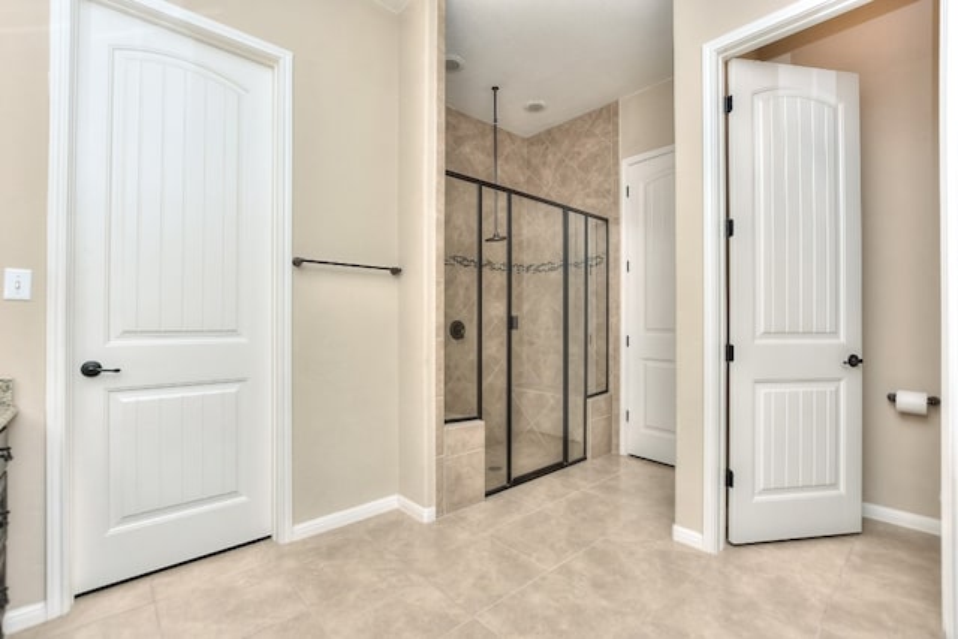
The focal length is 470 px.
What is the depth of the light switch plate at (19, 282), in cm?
162.5
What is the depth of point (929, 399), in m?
2.316
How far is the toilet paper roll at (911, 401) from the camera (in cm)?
232.6
